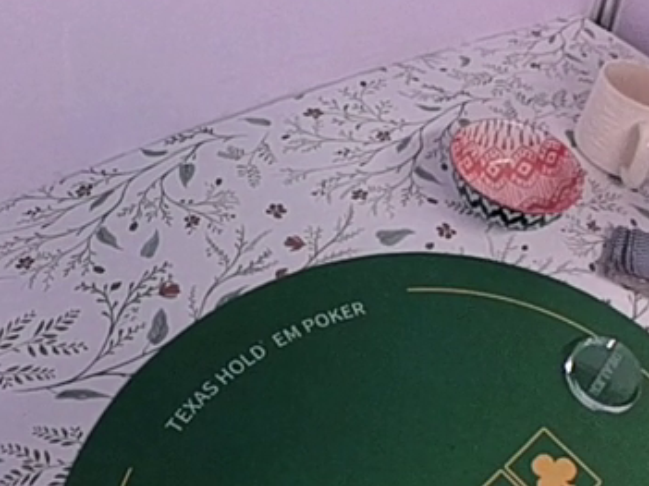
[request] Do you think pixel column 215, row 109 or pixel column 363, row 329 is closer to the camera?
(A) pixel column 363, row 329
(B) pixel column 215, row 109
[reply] A
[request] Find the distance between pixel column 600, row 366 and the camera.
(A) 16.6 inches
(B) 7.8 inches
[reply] A
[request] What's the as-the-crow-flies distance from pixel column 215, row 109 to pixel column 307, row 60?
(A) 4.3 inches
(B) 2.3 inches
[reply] A
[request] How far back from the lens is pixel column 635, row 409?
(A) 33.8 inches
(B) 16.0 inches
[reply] B
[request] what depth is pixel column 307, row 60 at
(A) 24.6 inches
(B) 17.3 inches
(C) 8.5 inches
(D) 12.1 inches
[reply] A
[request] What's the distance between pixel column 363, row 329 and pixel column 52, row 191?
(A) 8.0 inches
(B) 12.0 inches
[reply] B
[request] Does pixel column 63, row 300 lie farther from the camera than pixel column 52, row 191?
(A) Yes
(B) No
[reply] B
